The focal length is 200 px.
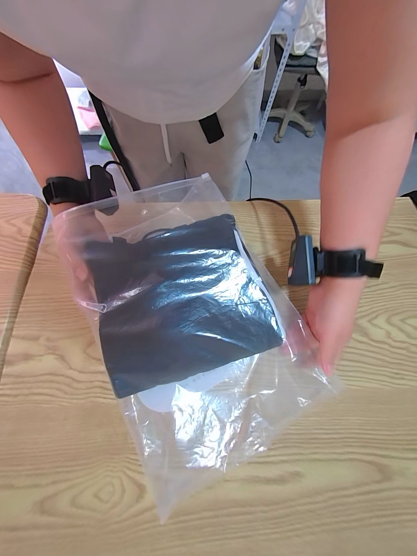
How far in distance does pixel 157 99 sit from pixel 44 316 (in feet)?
1.298

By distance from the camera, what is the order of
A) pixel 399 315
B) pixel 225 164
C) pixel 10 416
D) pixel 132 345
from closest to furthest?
pixel 132 345, pixel 10 416, pixel 399 315, pixel 225 164

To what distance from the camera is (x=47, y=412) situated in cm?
28.7

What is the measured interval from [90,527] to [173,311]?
296 mm

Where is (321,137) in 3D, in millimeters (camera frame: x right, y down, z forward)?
(804, -1001, 1396)

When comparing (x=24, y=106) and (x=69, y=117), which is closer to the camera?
(x=24, y=106)

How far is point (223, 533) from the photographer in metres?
0.259

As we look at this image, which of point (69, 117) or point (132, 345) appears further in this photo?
point (69, 117)

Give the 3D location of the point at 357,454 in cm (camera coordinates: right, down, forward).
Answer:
(21.7, 25.7, 28.5)

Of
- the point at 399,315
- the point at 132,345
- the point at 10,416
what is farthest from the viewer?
the point at 399,315

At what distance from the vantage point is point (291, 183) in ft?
4.538

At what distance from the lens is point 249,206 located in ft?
1.342

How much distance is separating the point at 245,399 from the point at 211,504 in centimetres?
14.2

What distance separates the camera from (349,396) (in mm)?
303

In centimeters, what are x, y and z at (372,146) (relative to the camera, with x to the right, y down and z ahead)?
(18.1, -14.5, 21.6)

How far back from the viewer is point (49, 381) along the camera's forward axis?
0.979ft

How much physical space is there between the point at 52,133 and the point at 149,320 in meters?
0.297

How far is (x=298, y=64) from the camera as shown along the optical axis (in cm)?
104.6

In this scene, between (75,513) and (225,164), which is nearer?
(75,513)

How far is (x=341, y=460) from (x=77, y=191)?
547mm

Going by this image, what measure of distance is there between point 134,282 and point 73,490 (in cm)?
28.8

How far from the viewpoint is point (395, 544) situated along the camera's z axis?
26.7cm

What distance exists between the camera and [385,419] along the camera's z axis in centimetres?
29.5
